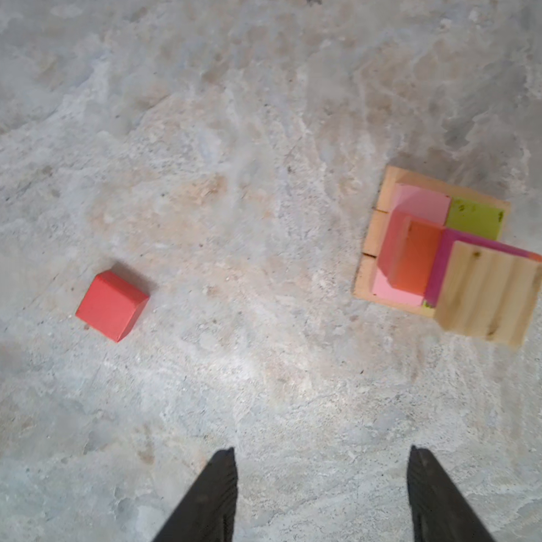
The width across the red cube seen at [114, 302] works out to 3.3 cm.
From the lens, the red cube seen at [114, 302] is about 22.6 cm away.
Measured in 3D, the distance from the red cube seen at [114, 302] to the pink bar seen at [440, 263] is 19.1 cm.
